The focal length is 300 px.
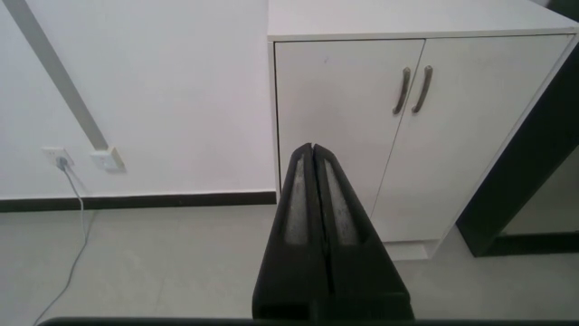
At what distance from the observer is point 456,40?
0.47 m

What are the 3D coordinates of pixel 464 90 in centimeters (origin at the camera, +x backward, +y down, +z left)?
(-53.6, -13.9, -32.1)

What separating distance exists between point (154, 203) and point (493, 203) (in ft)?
3.78

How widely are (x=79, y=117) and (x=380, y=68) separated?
0.82 metres

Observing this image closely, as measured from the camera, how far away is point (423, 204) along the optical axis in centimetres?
77.7

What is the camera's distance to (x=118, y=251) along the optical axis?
1031mm

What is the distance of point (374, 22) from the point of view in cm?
48.3

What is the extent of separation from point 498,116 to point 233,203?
2.876 ft

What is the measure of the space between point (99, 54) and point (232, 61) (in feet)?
1.08

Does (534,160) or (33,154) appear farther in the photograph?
(33,154)

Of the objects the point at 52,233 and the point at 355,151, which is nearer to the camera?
the point at 355,151

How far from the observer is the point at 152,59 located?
2.470ft

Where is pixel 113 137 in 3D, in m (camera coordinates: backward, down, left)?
(-0.915, -0.091, 0.542)

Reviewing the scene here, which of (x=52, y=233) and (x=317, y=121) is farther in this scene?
(x=52, y=233)

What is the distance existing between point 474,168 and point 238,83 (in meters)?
0.63

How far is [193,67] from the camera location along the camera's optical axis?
2.536ft

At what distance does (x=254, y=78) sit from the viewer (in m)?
0.80

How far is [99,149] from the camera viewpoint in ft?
3.05

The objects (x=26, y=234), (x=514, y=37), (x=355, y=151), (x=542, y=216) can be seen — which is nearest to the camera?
(x=514, y=37)

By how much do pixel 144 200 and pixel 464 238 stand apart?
1169 millimetres

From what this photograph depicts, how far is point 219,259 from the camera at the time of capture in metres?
1.01

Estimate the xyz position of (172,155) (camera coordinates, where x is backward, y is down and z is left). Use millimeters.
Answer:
(-978, -37, 383)

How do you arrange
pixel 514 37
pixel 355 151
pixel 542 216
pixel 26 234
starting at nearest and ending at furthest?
pixel 514 37, pixel 355 151, pixel 542 216, pixel 26 234
